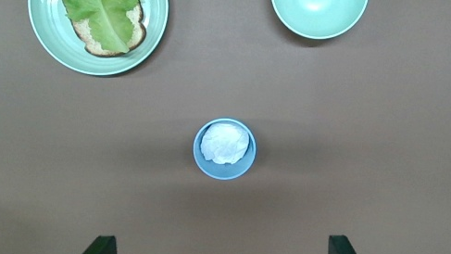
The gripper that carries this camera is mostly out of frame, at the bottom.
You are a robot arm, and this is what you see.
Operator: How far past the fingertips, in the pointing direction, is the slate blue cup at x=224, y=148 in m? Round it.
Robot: Approximately 0.34 m.
